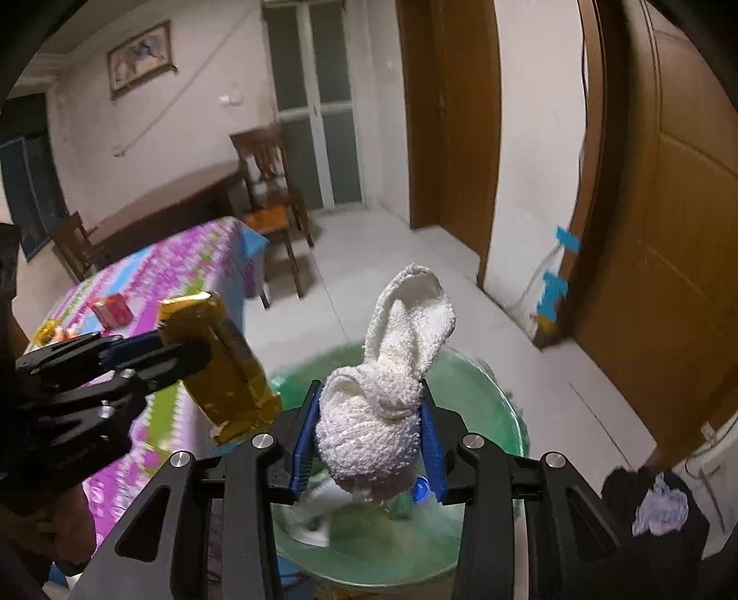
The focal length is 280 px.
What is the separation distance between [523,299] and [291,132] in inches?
82.23

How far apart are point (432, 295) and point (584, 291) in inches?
48.54

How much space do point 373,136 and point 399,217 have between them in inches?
30.23

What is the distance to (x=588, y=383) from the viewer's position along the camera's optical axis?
37.48 inches

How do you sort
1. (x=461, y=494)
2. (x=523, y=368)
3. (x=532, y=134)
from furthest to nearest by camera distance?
(x=523, y=368), (x=532, y=134), (x=461, y=494)

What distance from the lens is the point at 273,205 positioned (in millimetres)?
1799

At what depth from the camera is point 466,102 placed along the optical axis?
121.4 centimetres

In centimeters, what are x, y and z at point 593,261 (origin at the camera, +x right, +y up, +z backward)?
(90.3, 21.5, -85.6)

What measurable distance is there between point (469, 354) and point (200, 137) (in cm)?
236.5

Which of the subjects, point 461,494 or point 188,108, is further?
point 188,108

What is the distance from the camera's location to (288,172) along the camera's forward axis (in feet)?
6.608

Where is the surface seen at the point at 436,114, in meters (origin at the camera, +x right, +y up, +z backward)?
(0.459, 1.361, -1.540)

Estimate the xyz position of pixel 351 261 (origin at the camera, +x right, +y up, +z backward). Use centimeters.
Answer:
(-11.1, 35.0, -182.9)

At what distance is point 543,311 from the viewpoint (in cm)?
101.2

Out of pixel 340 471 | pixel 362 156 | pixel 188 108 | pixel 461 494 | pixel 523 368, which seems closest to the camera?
pixel 461 494

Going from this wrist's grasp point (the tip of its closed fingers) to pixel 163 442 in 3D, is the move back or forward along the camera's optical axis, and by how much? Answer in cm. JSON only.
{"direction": "forward", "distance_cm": 7.1}

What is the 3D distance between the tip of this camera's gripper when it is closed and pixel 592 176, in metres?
0.968

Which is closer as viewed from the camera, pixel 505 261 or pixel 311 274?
pixel 505 261

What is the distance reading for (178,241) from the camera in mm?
576

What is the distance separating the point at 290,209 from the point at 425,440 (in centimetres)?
225.7

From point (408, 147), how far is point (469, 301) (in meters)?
1.121

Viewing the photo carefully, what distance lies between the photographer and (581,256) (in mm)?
806

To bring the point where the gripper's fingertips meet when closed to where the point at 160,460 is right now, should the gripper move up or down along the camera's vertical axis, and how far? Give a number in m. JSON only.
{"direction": "down", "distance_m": 0.101}

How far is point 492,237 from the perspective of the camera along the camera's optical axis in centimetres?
121.7

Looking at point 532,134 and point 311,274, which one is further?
point 311,274

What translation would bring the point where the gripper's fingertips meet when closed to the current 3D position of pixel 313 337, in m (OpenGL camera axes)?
(-0.264, -0.074, -1.210)

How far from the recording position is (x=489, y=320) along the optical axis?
1.318 meters
